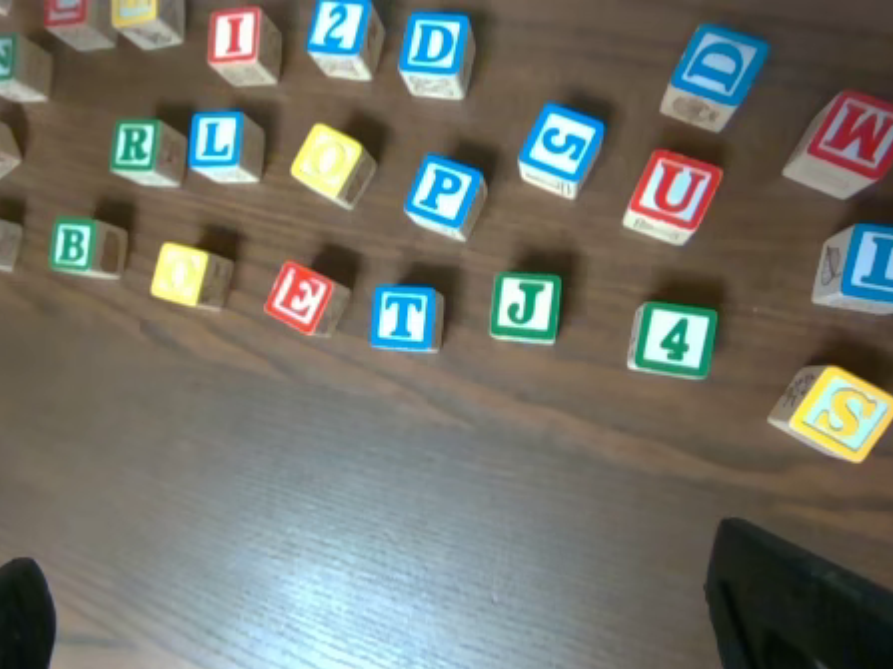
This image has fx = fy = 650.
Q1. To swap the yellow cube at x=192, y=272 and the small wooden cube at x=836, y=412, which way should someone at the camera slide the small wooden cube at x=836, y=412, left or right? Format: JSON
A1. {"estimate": "left"}

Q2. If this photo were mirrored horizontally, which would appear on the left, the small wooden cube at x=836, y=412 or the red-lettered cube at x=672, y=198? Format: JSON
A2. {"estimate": "the small wooden cube"}

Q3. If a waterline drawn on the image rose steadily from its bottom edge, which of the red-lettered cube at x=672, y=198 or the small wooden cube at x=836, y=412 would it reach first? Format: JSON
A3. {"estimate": "the small wooden cube"}

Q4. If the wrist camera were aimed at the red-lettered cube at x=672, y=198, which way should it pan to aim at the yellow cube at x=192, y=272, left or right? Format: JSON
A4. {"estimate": "left"}

